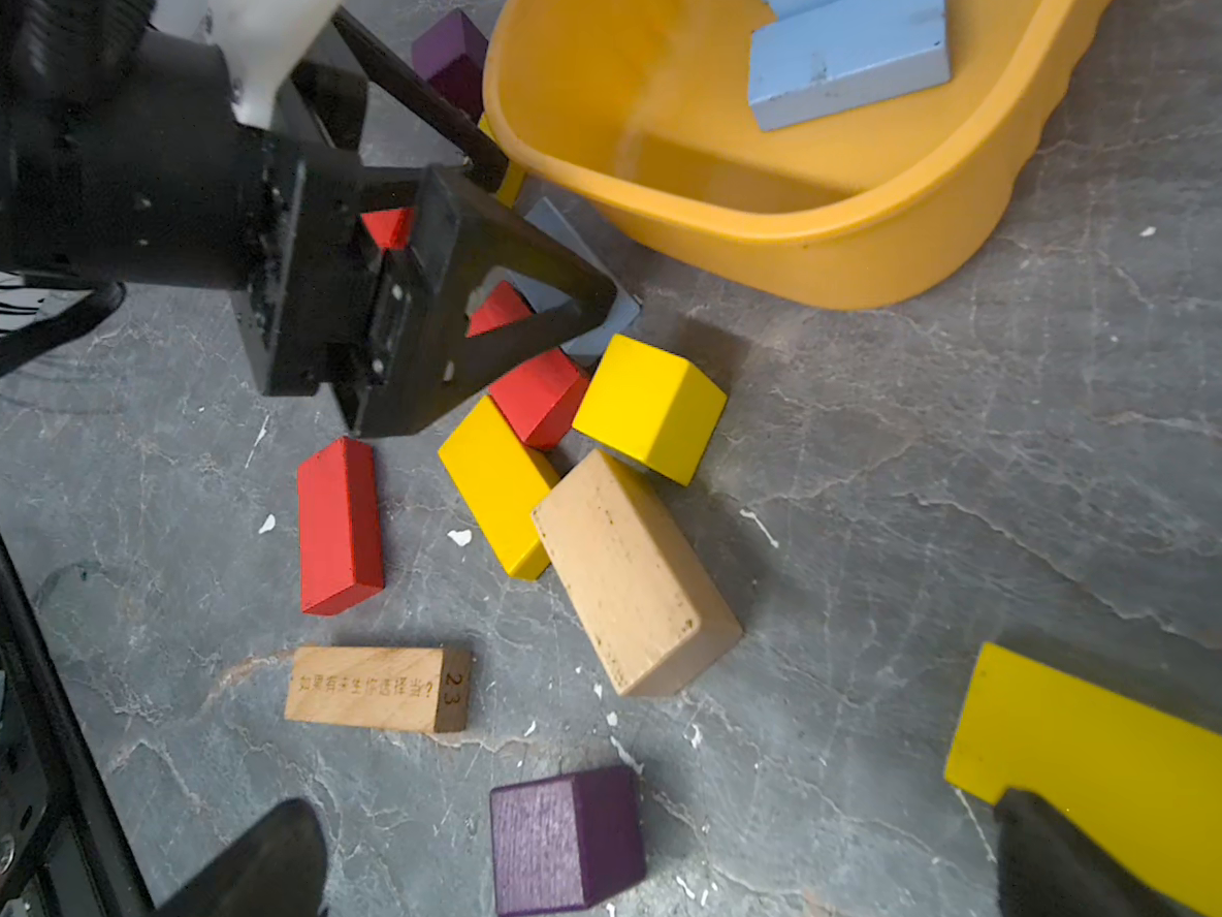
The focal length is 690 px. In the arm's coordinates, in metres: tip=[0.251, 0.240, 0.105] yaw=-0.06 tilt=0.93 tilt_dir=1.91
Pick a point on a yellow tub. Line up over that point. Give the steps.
Yellow tub: pixel (880, 227)
Where the gripper would land: (833, 781)
Gap right in the image ≈ 0.034 m
Gap up in the image ≈ 0.107 m
Image right, in the arm's axes = (cos(yaw), sin(yaw)) = (cos(-0.06), sin(-0.06)) = (0.998, -0.060)
Image up, in the arm's axes = (-sin(yaw), cos(yaw)) = (0.060, 0.998)
Move = gap right * image right + gap up * image up = 0.034 * (0.998, -0.060) + 0.107 * (0.060, 0.998) = (0.040, 0.105) m
Target = tip + move = (0.251, 0.240) + (0.040, 0.105) = (0.291, 0.345) m
Length of the move = sqrt(0.040^2 + 0.105^2) = 0.112 m
Lined up before the move (within 0.02 m)? 0.112 >= 0.02, so no
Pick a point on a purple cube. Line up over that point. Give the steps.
Purple cube: pixel (565, 821)
Where the gripper would land: (833, 781)
Gap right in the image ≈ -0.061 m
Gap up in the image ≈ -0.010 m
Image right, in the arm's axes = (cos(yaw), sin(yaw)) = (cos(-0.06), sin(-0.06)) = (0.998, -0.060)
Image up, in the arm's axes = (-sin(yaw), cos(yaw)) = (0.060, 0.998)
Move = gap right * image right + gap up * image up = -0.061 * (0.998, -0.060) + (-0.010) * (0.060, 0.998) = (-0.061, -0.006) m
Target = tip + move = (0.251, 0.240) + (-0.061, -0.006) = (0.190, 0.234) m
Length of the move = sqrt((-0.061)^2 + (-0.006)^2) = 0.061 m
Lined up before the move (within 0.02 m)? 0.061 >= 0.02, so no
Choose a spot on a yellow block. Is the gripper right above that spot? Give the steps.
Yellow block: pixel (1211, 817)
Where the gripper would land: (833, 781)
Gap right in the image ≈ 0.075 m
Gap up in the image ≈ -0.001 m
Image right, in the arm's axes = (cos(yaw), sin(yaw)) = (cos(-0.06), sin(-0.06)) = (0.998, -0.060)
Image up, in the arm's axes = (-sin(yaw), cos(yaw)) = (0.060, 0.998)
Move = gap right * image right + gap up * image up = 0.075 * (0.998, -0.060) + (-0.001) * (0.060, 0.998) = (0.075, -0.005) m
Target = tip + move = (0.251, 0.240) + (0.075, -0.005) = (0.326, 0.235) m
Length of the move = sqrt(0.075^2 + (-0.005)^2) = 0.075 m
Lined up (within 0.02 m)? 0.075 >= 0.02, so no
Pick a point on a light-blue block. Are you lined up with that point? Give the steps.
Light-blue block: pixel (860, 52)
Where the gripper would land: (833, 781)
Gap right in the image ≈ 0.030 m
Gap up in the image ≈ 0.190 m
Image right, in the arm's axes = (cos(yaw), sin(yaw)) = (cos(-0.06), sin(-0.06)) = (0.998, -0.060)
Image up, in the arm's axes = (-sin(yaw), cos(yaw)) = (0.060, 0.998)
Move = gap right * image right + gap up * image up = 0.030 * (0.998, -0.060) + 0.190 * (0.060, 0.998) = (0.041, 0.188) m
Target = tip + move = (0.251, 0.240) + (0.041, 0.188) = (0.292, 0.428) m
Length of the move = sqrt(0.041^2 + 0.188^2) = 0.192 m
Lined up (within 0.02 m)? 0.192 >= 0.02, so no
